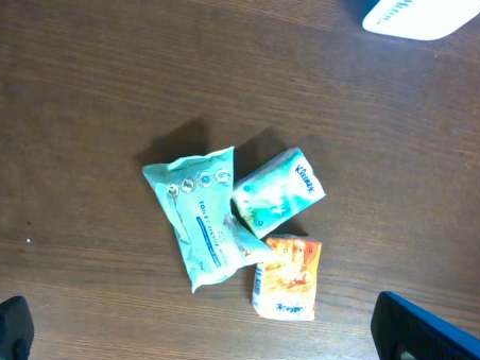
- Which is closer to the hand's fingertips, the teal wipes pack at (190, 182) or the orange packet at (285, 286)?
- The teal wipes pack
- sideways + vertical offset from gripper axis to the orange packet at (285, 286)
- Right 73 mm; down 142 mm
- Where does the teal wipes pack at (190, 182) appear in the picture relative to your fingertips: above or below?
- Above
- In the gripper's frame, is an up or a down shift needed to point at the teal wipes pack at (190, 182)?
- Down
